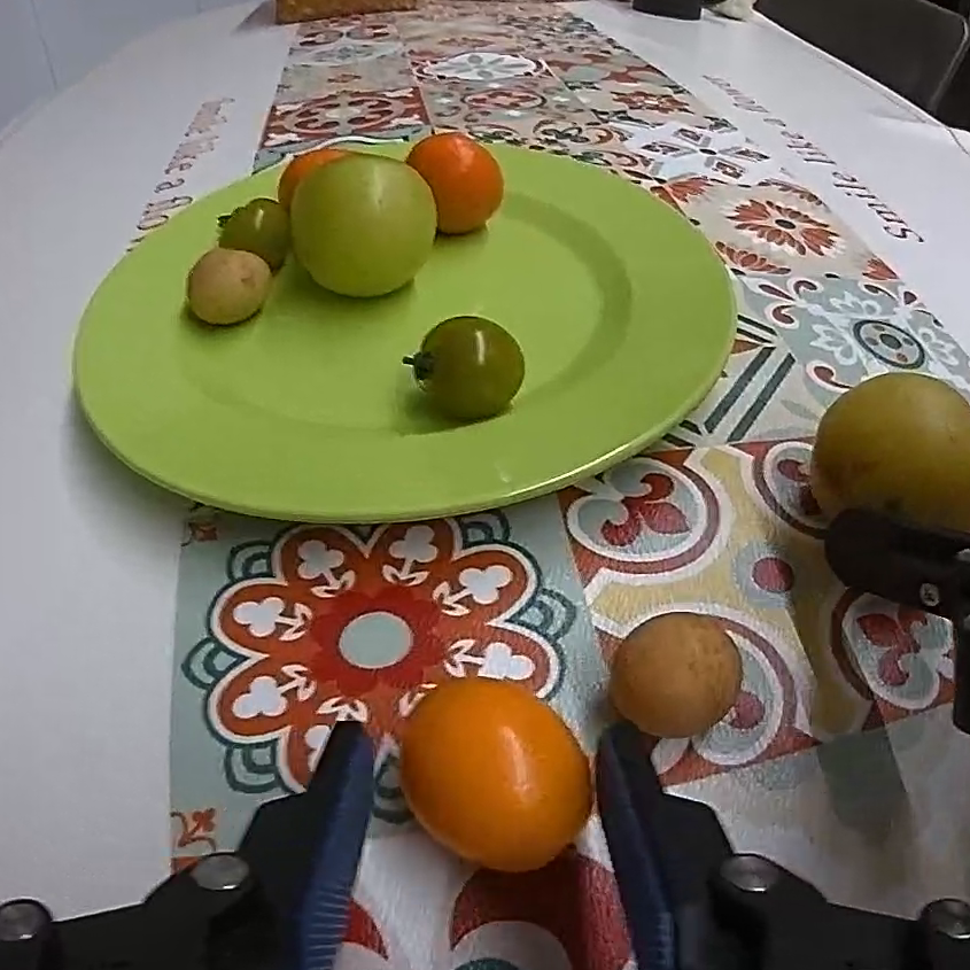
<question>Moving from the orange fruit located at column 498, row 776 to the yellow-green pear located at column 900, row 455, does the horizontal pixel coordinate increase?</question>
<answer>yes</answer>
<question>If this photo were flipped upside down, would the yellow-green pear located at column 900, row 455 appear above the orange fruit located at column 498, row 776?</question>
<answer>no</answer>
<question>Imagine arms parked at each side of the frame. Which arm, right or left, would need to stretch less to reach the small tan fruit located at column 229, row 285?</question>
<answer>left</answer>
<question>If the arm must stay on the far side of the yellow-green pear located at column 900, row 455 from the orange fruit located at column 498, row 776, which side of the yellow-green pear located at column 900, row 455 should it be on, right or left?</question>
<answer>right</answer>
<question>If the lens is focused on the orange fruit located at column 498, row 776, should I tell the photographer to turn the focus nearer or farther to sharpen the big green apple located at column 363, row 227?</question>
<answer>farther</answer>
